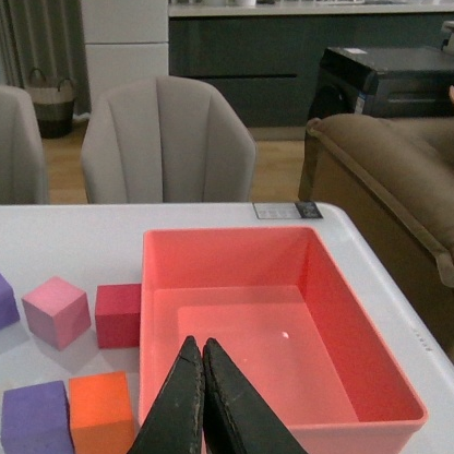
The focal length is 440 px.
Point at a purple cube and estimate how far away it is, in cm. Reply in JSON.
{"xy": [35, 435], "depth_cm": 40.2}
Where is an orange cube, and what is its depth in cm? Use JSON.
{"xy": [103, 430], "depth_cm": 41.4}
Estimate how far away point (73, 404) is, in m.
0.427
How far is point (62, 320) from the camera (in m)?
0.559
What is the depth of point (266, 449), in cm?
6.7
